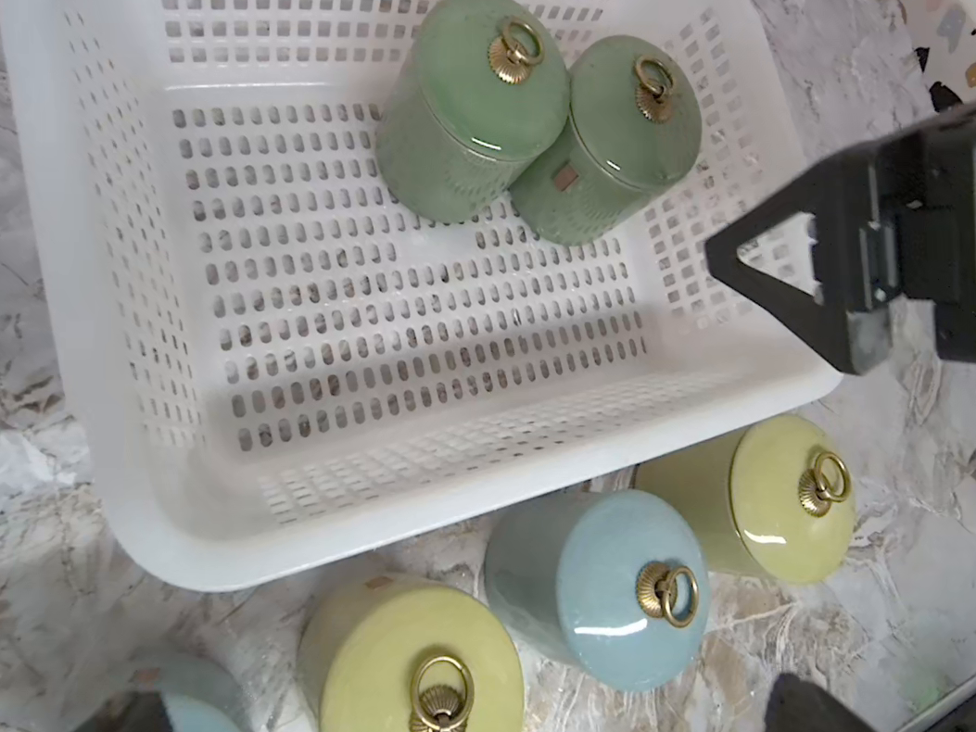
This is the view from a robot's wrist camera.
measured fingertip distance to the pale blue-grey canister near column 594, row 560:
17.9 cm
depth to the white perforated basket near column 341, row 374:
32.3 cm
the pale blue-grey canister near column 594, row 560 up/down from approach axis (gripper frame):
10.1 cm down
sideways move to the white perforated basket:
6.7 cm left
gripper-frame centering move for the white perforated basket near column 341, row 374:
6.7 cm left, then 6.4 cm down
